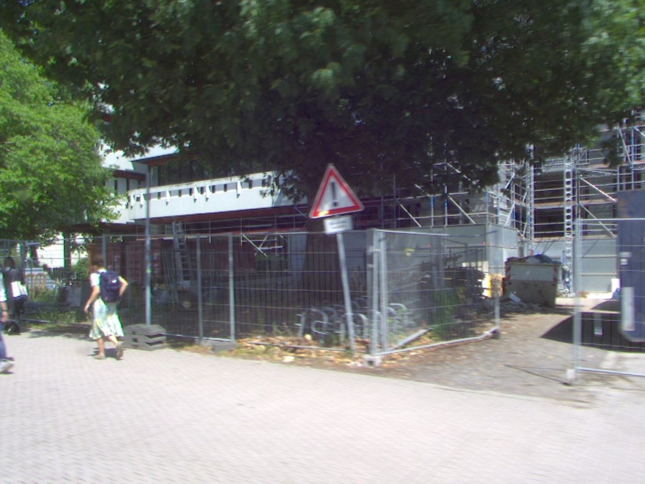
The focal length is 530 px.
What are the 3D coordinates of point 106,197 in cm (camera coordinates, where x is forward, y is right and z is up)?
(4157, -1646, 321)

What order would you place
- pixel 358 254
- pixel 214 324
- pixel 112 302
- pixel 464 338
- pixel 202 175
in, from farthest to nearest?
1. pixel 202 175
2. pixel 358 254
3. pixel 214 324
4. pixel 464 338
5. pixel 112 302

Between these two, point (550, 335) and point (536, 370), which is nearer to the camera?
point (536, 370)

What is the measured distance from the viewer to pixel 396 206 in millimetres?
29379

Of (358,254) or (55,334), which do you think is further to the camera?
(358,254)

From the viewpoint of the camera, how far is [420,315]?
1018 centimetres

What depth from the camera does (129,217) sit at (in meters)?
43.5

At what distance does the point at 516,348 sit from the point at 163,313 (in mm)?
10508

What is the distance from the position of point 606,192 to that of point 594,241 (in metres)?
3.42

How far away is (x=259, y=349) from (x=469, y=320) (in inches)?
229

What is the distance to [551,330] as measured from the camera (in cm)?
1110

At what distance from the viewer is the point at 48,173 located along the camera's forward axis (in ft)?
97.5

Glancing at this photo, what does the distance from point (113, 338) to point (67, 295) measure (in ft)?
34.0

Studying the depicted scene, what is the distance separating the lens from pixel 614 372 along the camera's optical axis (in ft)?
23.6

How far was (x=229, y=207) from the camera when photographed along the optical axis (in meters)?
37.5

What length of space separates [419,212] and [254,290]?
12429 mm

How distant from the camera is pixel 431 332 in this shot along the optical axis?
1030 cm

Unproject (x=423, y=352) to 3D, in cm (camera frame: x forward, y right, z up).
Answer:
(869, 169, -178)

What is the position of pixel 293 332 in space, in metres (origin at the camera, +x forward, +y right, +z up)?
(9.94, -0.54, -1.65)

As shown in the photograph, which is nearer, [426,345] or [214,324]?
[426,345]

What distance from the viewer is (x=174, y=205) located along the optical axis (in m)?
40.7

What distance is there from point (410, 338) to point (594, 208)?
27.3 metres

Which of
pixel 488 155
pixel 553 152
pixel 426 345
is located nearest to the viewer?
pixel 426 345
